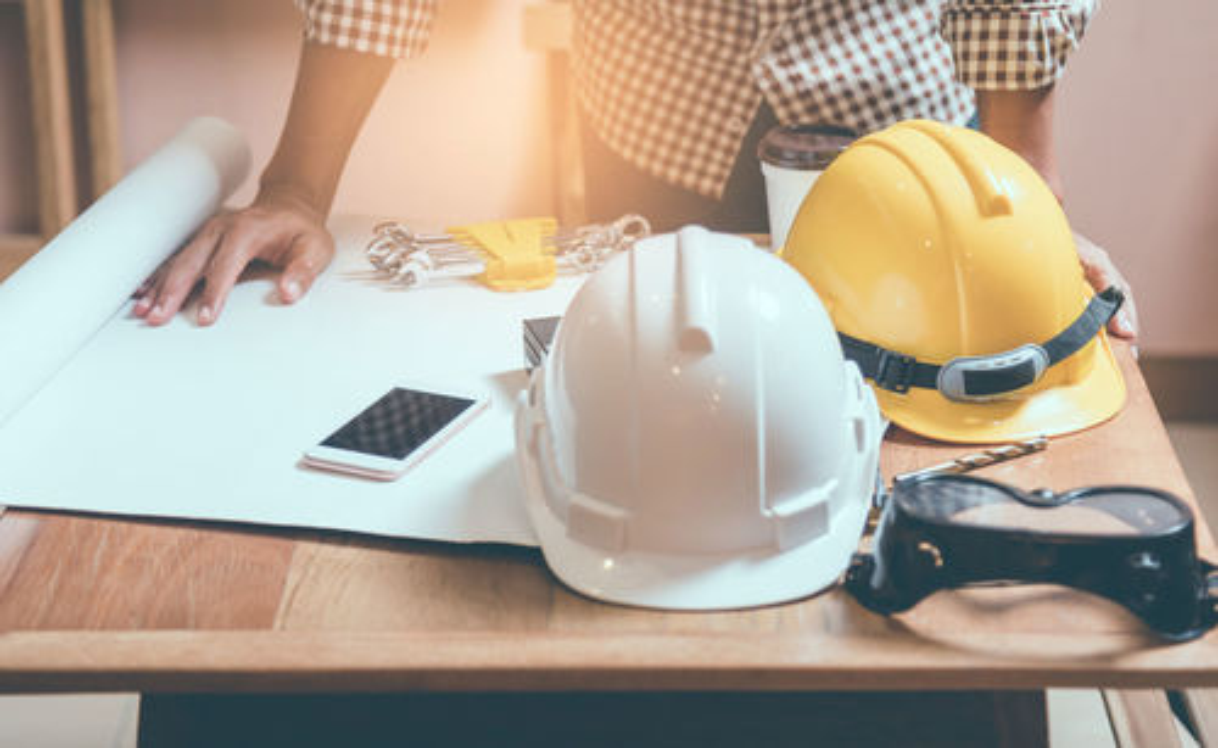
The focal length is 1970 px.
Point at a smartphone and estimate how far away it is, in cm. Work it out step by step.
Pixel: (393, 432)
Edges: (305, 464), (485, 398)
Apparent size = √((485 - 305)² + (464 - 398)²) = 192 px
Physical size ≈ 12.3 cm
Distance from the camera = focal length · physical size / apparent size = 1970 · 12.3 / 192 = 126.2 cm
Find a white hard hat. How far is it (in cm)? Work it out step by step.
Pixel: (697, 432)
Edges: (683, 232), (712, 607)
Apparent size = √((712 - 683)² + (607 - 232)²) = 376 px
Physical size ≈ 21.2 cm
Distance from the camera = focal length · physical size / apparent size = 1970 · 21.2 / 376 = 111.1 cm
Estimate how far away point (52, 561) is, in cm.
113.8
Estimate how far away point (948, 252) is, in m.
1.25
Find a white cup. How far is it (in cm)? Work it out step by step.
Pixel: (795, 169)
Edges: (770, 247), (817, 125)
Apparent size = √((817 - 770)² + (247 - 125)²) = 131 px
Physical size ≈ 10.1 cm
Distance from the camera = focal length · physical size / apparent size = 1970 · 10.1 / 131 = 151.9 cm
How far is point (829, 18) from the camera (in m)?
1.73
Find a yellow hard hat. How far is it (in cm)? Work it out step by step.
Pixel: (958, 286)
Edges: (841, 154), (1082, 427)
Apparent size = √((1082 - 841)² + (427 - 154)²) = 364 px
Physical size ≈ 23.6 cm
Distance from the camera = focal length · physical size / apparent size = 1970 · 23.6 / 364 = 127.7 cm
